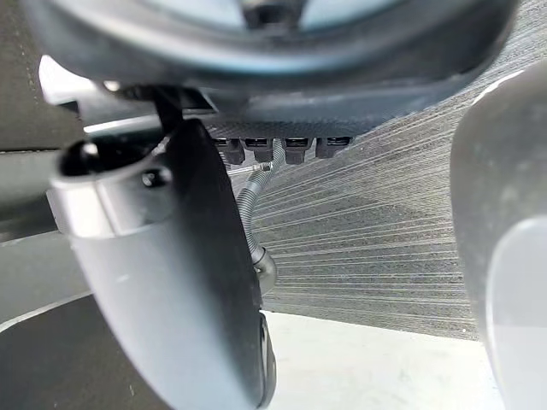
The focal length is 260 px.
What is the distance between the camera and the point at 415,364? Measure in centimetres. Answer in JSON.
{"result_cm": 56.3}
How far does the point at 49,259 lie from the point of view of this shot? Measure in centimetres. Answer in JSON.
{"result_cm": 17.9}
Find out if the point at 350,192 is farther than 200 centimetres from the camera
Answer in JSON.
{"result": false}
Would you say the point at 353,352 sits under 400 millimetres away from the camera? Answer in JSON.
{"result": false}
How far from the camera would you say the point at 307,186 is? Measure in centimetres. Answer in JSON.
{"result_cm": 80.9}
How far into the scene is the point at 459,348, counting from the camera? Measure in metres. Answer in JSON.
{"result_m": 0.570}
